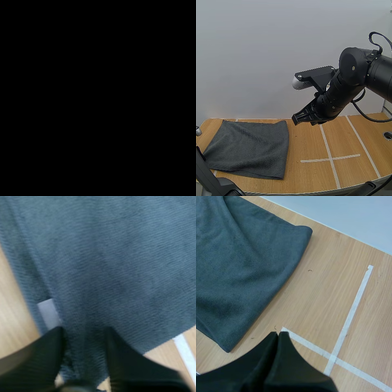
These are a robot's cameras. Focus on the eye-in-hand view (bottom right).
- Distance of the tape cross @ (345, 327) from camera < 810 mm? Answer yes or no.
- Yes.
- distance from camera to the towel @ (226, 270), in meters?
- Somewhere near 0.371 m.
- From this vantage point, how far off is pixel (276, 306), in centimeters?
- 34.8 cm.
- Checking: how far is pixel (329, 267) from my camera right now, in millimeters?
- Close to 387 mm.
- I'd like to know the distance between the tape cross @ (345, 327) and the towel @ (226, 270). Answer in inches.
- Looks like 11.6 in.
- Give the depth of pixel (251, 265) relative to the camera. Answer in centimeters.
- 37.8 cm or so.
